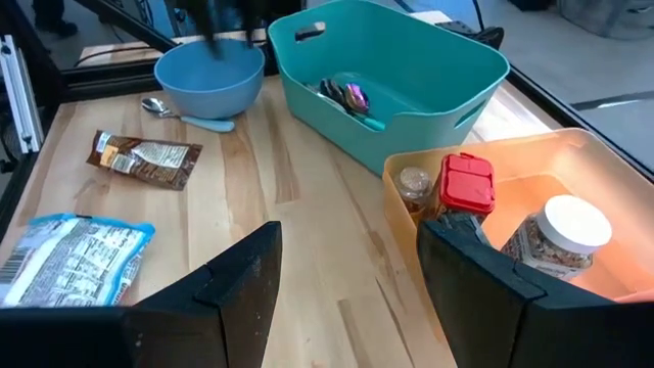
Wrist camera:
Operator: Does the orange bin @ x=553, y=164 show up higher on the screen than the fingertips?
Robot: yes
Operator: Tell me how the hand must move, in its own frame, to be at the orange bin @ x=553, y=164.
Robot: 0.272 meters right, 0.068 meters down and 0.296 meters forward
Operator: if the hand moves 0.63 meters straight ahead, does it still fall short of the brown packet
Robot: no
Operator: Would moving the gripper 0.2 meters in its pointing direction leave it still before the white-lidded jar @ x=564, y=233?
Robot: no
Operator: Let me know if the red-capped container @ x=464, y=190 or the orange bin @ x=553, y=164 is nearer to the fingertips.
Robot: red-capped container
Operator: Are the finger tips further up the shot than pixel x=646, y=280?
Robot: yes
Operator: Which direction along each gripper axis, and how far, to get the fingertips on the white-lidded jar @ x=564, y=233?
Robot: 0.160 meters right, 0.062 meters down and 0.112 meters forward
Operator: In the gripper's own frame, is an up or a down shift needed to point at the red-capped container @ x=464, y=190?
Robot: down
